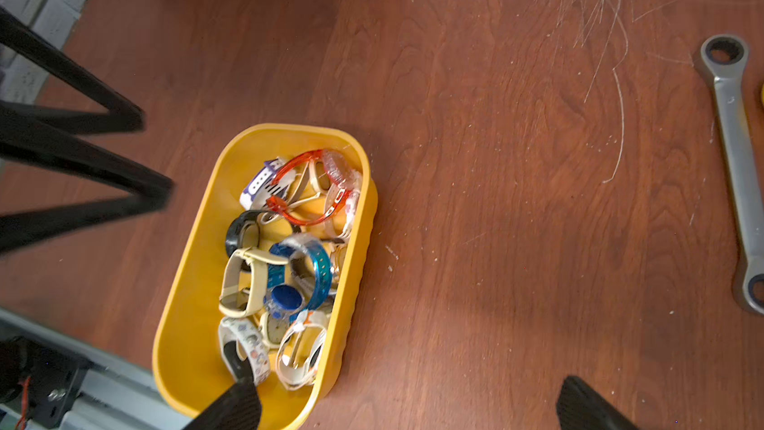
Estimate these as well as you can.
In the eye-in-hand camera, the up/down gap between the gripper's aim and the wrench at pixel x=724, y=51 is 95 mm up.
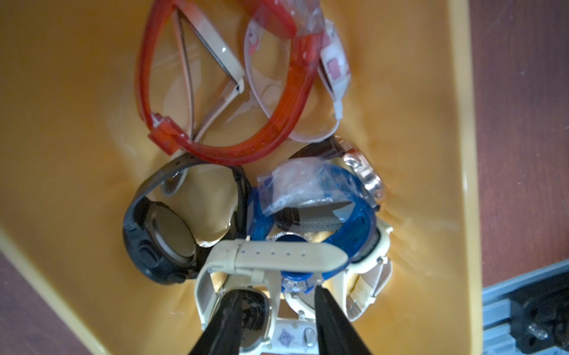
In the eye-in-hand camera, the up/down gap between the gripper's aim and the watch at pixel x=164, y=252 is 9 mm up.
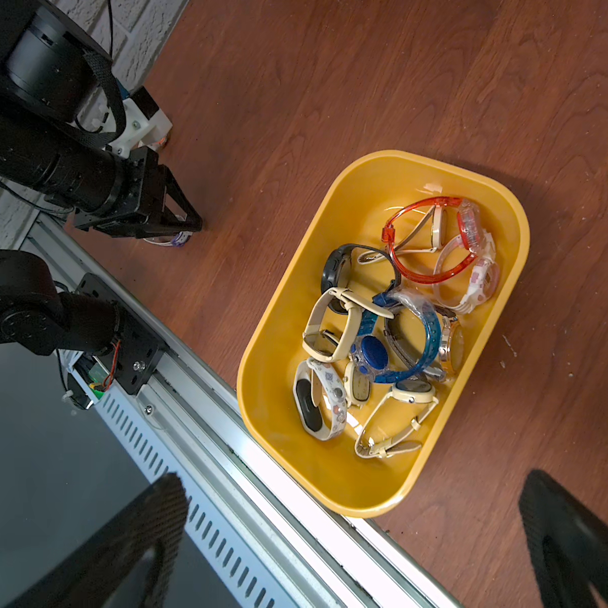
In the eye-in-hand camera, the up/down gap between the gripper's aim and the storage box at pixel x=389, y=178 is 42 mm up.
